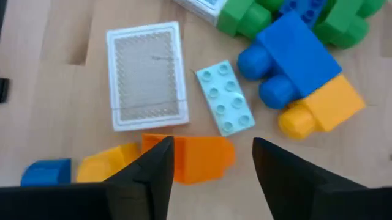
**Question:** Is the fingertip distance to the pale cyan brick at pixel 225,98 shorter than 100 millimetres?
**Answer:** Yes

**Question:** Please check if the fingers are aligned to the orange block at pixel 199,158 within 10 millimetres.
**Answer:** No

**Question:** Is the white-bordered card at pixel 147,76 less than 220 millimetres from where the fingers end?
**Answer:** Yes

